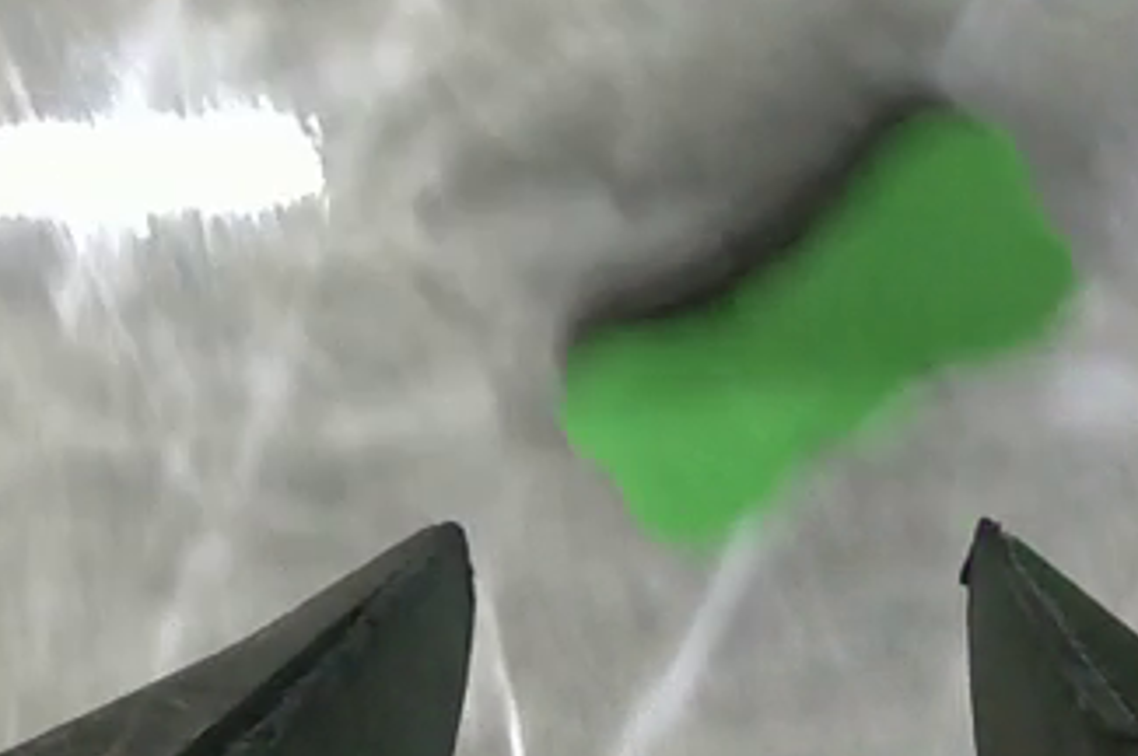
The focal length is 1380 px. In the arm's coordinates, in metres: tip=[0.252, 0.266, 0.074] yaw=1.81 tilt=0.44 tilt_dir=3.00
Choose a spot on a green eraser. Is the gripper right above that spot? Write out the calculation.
Green eraser: at (933, 264)
Where the gripper would land: (669, 378)
Offset right in the image ≈ 0.037 m
Offset up in the image ≈ 0.014 m
Image right, in the arm's axes = (cos(yaw), sin(yaw)) = (cos(1.81), sin(1.81)) = (-0.237, 0.972)
Image up, in the arm's axes = (-sin(yaw), cos(yaw)) = (-0.972, -0.237)
Move = offset right * image right + offset up * image up = 0.037 * (-0.237, 0.972) + 0.014 * (-0.972, -0.237) = (-0.022, 0.033) m
New position = tip + move = (0.252, 0.266) + (-0.022, 0.033) = (0.230, 0.299) m
Distance to move = sqrt((-0.022)^2 + 0.033^2) = 0.040 m
Lined up (within 0.02 m)? 0.040 >= 0.02, so no
